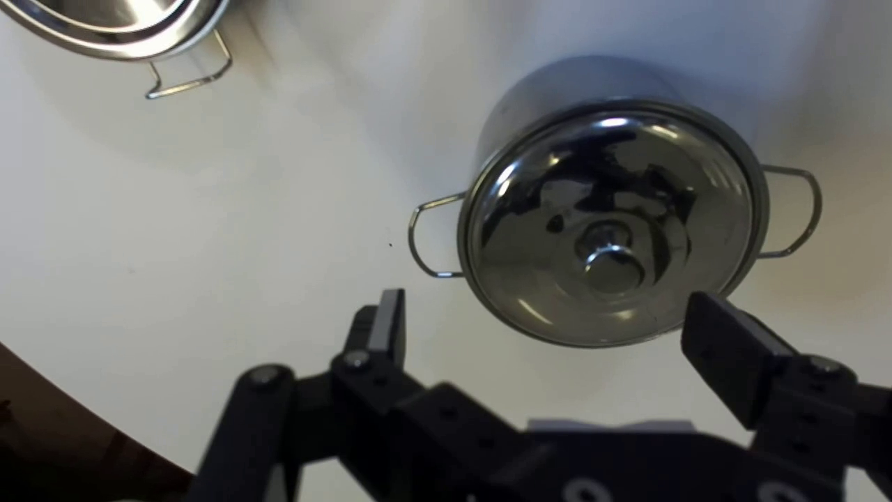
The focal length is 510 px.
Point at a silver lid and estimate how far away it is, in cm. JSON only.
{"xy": [529, 279], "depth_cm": 16.7}
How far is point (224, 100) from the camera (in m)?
0.229
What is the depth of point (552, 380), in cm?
30.5
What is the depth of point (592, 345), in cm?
18.2
